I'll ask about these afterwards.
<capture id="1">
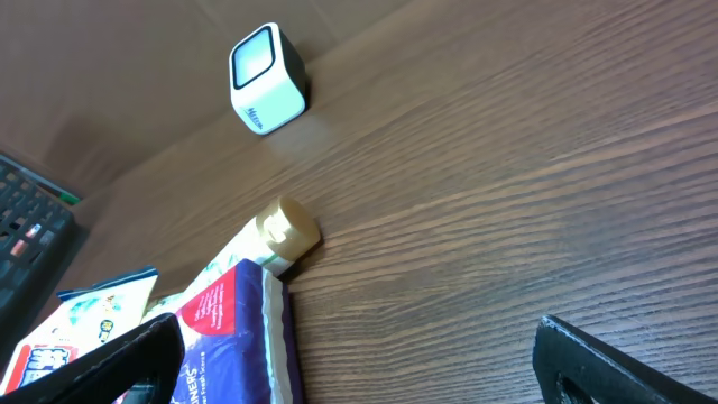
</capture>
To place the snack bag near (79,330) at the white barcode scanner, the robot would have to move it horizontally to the right in the image.
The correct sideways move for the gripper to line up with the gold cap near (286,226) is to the left.
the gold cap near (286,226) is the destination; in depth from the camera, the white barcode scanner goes closer
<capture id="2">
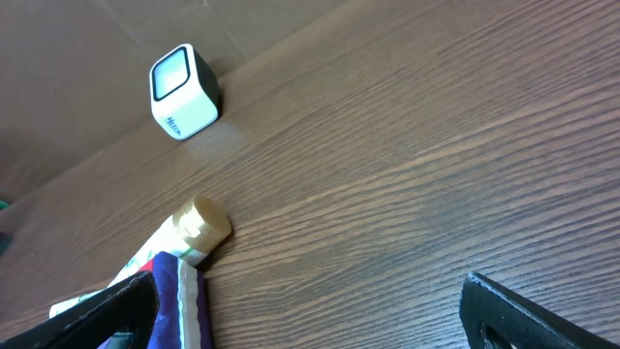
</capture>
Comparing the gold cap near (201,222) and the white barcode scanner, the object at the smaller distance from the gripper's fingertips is the gold cap.
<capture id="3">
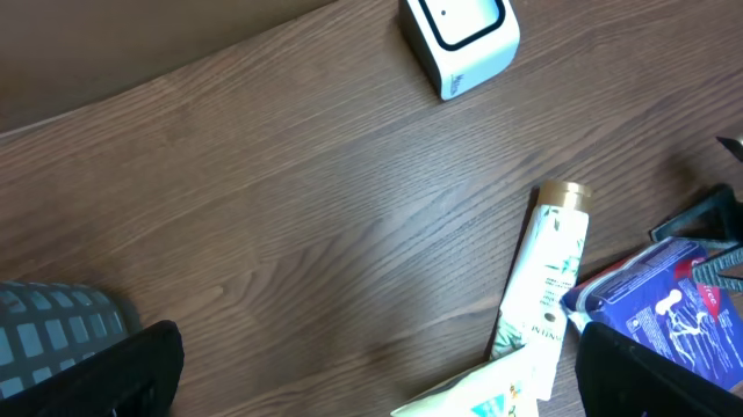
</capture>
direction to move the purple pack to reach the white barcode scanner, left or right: left
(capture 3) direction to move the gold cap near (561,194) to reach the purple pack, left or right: right
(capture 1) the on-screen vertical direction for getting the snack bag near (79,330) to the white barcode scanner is up
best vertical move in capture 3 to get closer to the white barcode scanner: up
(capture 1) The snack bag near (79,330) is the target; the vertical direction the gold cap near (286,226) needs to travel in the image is down.
